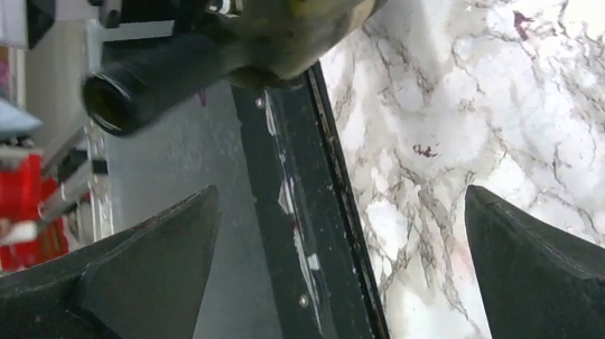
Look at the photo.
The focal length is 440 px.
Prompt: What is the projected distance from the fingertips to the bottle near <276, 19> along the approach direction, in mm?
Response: 121 mm

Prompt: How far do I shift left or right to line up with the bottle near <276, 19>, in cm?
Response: Left 3.7 cm

